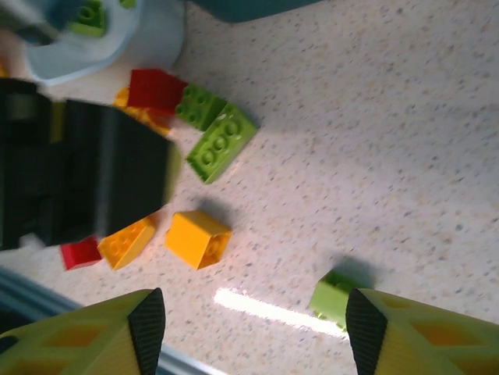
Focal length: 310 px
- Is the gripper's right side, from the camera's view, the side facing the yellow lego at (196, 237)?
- no
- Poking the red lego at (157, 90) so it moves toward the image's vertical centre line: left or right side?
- left
